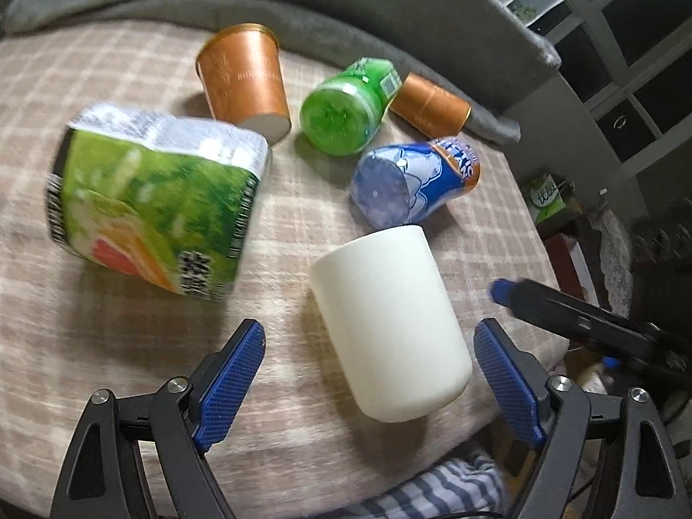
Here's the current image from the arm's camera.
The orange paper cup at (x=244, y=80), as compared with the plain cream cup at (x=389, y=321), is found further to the left in the image.
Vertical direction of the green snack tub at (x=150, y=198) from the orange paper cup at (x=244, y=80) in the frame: down
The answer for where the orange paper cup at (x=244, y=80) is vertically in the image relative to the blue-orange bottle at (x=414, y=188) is up.
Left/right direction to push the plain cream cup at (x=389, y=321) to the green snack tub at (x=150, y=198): left.
